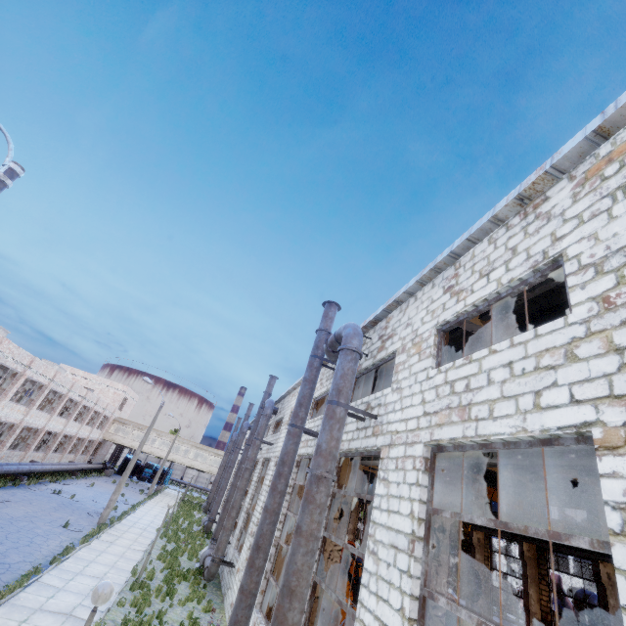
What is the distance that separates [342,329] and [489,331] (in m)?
3.99

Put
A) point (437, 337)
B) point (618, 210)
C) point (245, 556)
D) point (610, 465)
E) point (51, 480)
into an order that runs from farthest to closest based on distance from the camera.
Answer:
point (51, 480) > point (245, 556) > point (437, 337) > point (618, 210) > point (610, 465)

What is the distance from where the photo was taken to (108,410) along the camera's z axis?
4566cm

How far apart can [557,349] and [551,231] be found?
80.5 inches

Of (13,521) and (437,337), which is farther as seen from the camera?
(13,521)

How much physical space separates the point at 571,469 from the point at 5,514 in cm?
3294

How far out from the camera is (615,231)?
153 inches

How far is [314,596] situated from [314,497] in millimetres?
3340

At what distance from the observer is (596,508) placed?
17797mm

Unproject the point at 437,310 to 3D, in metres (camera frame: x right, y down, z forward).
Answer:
(2.87, -0.06, 7.20)

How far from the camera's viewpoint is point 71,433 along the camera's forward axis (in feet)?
122

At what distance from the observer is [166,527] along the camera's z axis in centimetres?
2592

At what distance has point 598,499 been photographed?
17984 millimetres

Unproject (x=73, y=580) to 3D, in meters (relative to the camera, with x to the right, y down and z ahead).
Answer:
(-10.04, 11.23, 13.14)

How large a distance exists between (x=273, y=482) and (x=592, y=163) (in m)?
11.2

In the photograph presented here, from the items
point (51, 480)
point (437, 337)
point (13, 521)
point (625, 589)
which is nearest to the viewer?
point (625, 589)

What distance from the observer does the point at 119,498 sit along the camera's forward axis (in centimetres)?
3362

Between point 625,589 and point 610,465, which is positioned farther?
point 610,465

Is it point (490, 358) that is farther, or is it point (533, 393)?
point (490, 358)

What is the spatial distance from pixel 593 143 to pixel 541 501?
25198mm

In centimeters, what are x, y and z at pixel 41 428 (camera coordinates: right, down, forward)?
(-2640, 1127, 3044)

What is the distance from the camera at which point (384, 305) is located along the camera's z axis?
32.3 ft

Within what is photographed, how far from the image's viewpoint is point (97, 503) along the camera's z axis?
28.1 m
